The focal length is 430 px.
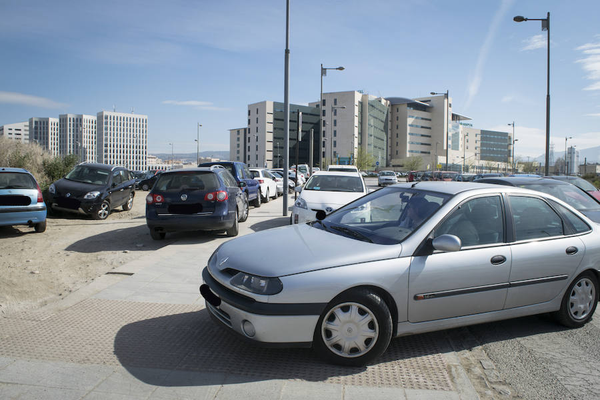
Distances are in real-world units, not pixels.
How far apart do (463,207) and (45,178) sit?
61.4 ft

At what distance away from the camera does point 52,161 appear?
61.0ft

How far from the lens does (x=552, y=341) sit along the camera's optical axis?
4215 millimetres

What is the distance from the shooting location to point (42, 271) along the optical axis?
6508 millimetres

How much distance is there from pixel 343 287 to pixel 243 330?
861 millimetres

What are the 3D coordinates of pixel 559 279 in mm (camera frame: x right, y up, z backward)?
(2611, -803, -4285)

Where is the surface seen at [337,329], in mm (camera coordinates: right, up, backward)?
(294, -1029, -3375)

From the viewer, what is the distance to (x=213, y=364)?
11.4ft

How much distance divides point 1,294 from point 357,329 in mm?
4594

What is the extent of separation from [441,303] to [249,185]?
495 inches

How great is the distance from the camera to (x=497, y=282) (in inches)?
154

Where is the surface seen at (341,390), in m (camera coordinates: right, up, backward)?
(0.30, -1.39, -3.10)

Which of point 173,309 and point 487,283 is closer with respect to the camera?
point 487,283

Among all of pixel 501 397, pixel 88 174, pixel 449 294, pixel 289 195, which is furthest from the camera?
pixel 289 195

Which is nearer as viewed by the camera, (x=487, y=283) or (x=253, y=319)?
(x=253, y=319)

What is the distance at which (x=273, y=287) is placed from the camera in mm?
3287

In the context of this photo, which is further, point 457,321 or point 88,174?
point 88,174

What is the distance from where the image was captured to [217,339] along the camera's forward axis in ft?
13.1

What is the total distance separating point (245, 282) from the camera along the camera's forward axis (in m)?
3.44

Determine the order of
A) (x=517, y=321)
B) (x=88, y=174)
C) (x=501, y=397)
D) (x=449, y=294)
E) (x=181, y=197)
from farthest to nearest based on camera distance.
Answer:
(x=88, y=174) → (x=181, y=197) → (x=517, y=321) → (x=449, y=294) → (x=501, y=397)

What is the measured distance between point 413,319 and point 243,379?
1.48 meters

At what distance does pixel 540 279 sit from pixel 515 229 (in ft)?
1.80

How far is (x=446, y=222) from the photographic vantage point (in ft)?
12.6
